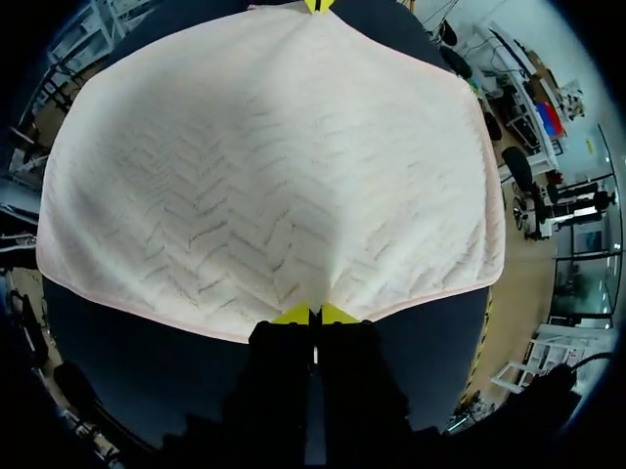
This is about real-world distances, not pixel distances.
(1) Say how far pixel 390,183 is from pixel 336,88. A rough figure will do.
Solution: about 114 mm
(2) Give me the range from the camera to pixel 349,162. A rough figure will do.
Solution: about 172 mm
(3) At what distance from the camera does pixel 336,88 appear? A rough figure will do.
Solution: about 175 mm
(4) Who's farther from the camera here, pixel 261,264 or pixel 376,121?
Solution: pixel 376,121
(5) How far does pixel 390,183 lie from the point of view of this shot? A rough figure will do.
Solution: about 181 mm
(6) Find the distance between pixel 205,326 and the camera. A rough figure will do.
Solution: about 137 mm
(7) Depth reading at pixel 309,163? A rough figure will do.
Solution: about 164 mm
